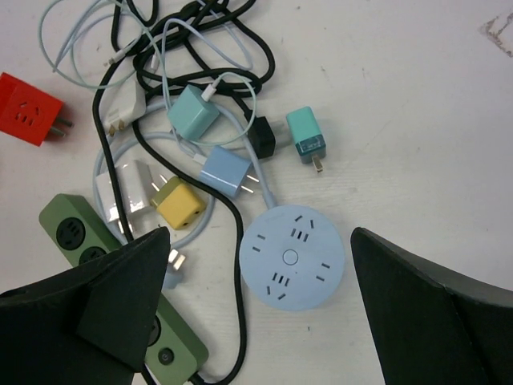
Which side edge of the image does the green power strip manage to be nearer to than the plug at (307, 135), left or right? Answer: left
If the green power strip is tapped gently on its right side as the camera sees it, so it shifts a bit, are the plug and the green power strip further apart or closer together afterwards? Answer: further apart
